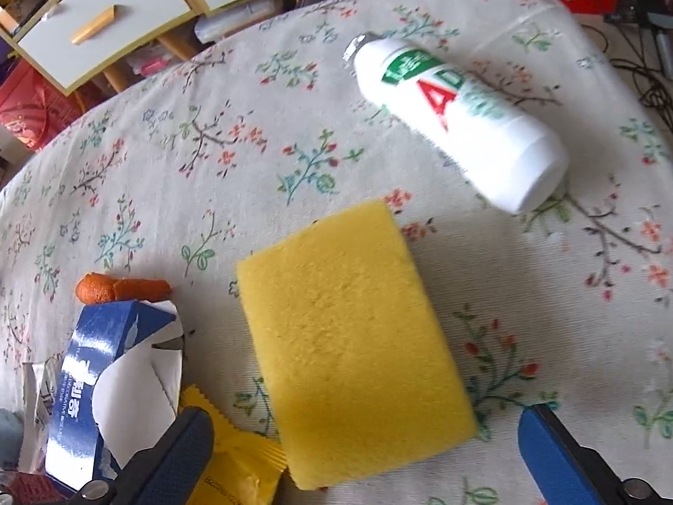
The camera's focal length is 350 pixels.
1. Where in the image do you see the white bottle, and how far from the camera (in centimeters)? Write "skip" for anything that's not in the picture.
(x=458, y=119), 11 centimeters
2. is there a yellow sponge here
Yes
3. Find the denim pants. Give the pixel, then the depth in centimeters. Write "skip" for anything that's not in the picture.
skip
